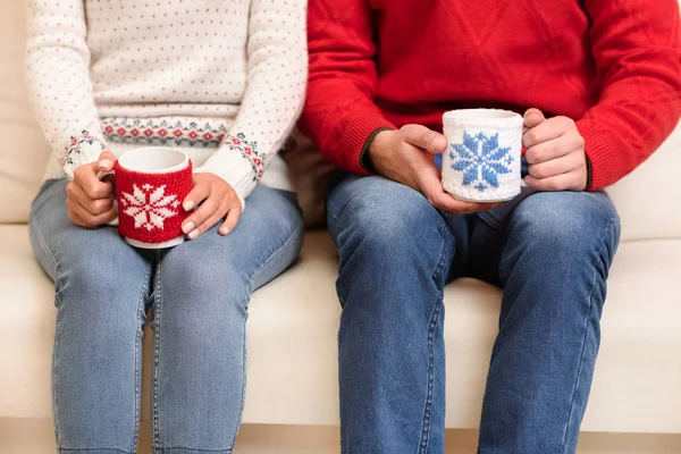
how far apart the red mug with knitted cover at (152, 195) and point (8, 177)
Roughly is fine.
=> 51 centimetres
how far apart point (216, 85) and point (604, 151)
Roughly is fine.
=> 49 centimetres
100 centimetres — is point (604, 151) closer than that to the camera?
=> no
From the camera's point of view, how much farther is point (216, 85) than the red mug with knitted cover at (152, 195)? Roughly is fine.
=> 27 centimetres
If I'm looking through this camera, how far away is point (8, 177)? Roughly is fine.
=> 177 centimetres
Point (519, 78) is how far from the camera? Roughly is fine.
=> 156 centimetres
